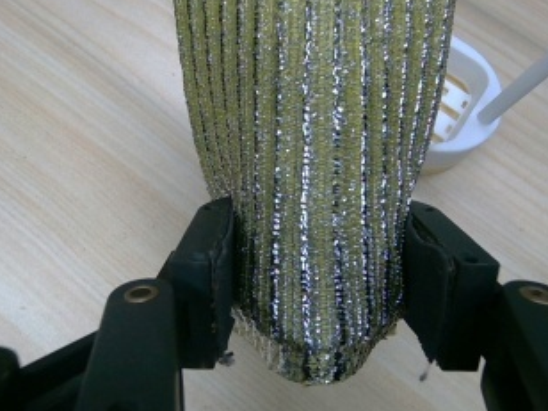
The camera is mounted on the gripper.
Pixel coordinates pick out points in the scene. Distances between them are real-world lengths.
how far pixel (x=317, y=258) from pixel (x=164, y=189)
Approx. 12.7 centimeters.
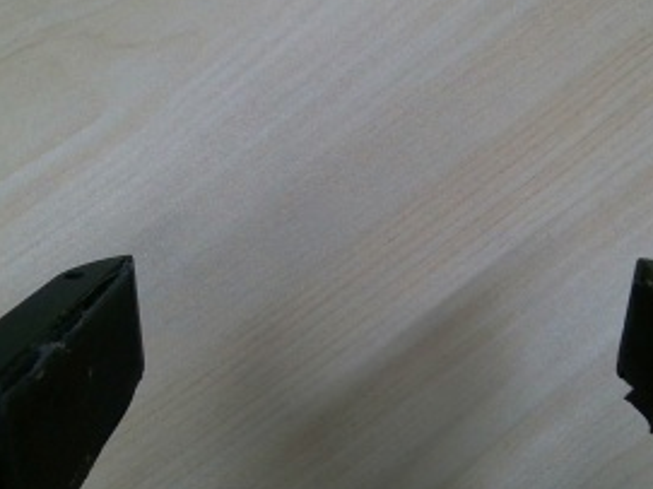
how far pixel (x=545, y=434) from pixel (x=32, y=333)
Approx. 11.6 centimeters.
